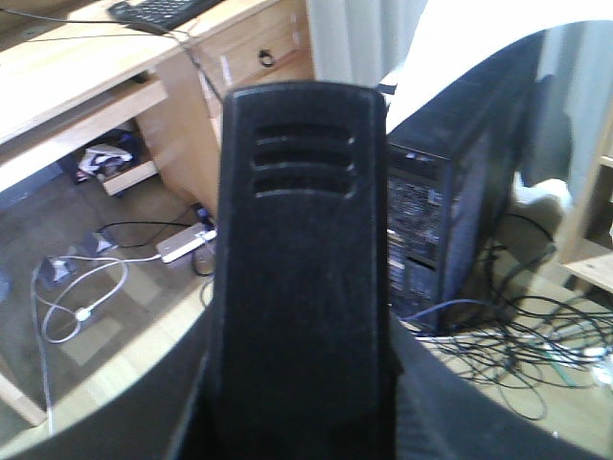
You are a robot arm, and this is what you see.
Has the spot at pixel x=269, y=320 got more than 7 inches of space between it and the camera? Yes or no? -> No.
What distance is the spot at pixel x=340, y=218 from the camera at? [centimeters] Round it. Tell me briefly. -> Along the camera's viewing axis, the spot at pixel x=340, y=218 is 9 centimeters out.
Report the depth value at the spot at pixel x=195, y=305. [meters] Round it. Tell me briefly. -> The spot at pixel x=195, y=305 is at a depth of 1.42 meters.
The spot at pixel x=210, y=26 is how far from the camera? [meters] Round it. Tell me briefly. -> The spot at pixel x=210, y=26 is at a depth of 1.09 meters.
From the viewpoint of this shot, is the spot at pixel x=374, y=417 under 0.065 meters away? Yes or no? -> No.
